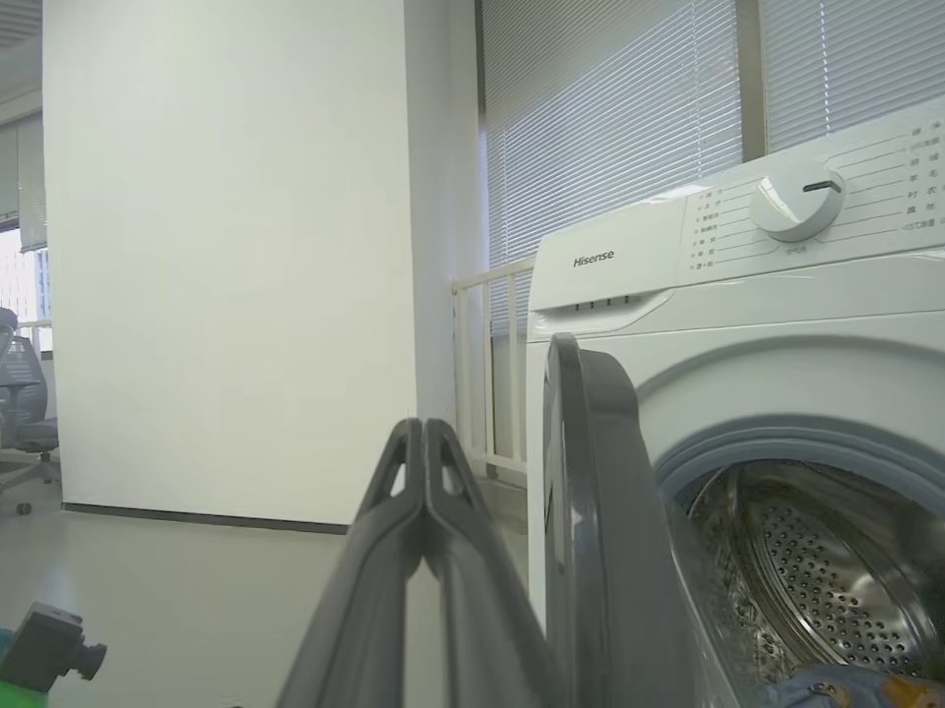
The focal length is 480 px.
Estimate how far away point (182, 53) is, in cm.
179.2
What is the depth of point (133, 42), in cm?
185.7
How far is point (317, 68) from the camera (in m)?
1.633
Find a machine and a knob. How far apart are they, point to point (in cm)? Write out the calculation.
Machine: pixel (804, 293), depth ≈ 32.4 cm
Knob: pixel (799, 193), depth ≈ 31.6 cm
Difference across the image ≈ 6.7 cm
Depth difference = 32.4 - 31.6 = 0.8 cm
Total distance = √(difference across the image² + depth difference²) = √(6.7² + 0.8²) = 6.7 cm
